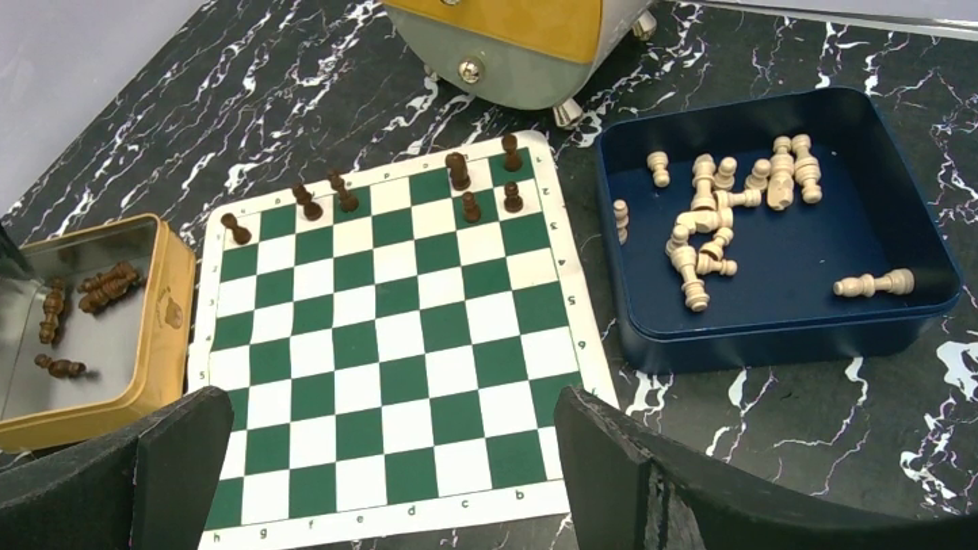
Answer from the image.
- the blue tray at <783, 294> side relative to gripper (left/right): Right.
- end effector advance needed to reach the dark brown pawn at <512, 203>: 31 centimeters.
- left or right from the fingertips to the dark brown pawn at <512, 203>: Right.
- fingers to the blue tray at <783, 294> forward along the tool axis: 19 centimeters.
